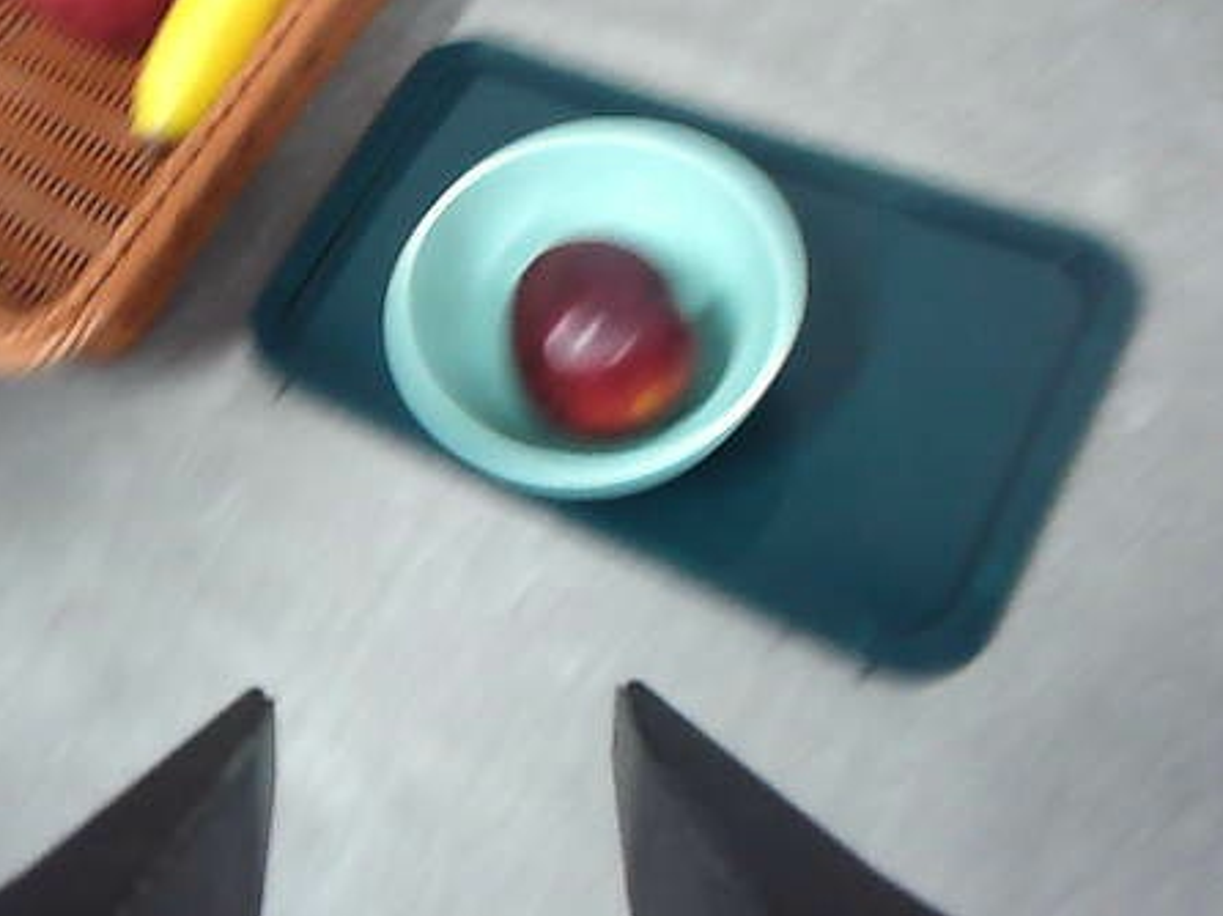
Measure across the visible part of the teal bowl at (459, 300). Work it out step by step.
Physical size ≈ 11.7 cm
Edge pixels: (467, 175), (727, 435)
Size in pixels = √((727 − 467)² + (435 − 175)²) = 368 px
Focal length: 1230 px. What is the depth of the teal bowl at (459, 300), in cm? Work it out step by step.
Distance = focal length × physical size / size in pixels = 1230 × 11.7 / 368 = 39.1 cm
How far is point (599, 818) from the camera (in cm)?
36.2
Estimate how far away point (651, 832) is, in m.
0.10
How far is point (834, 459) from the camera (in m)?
0.39
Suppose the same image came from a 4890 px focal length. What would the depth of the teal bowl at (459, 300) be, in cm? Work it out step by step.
Distance = focal length × physical size / size in pixels = 4890 × 11.7 / 368 = 155.5 cm
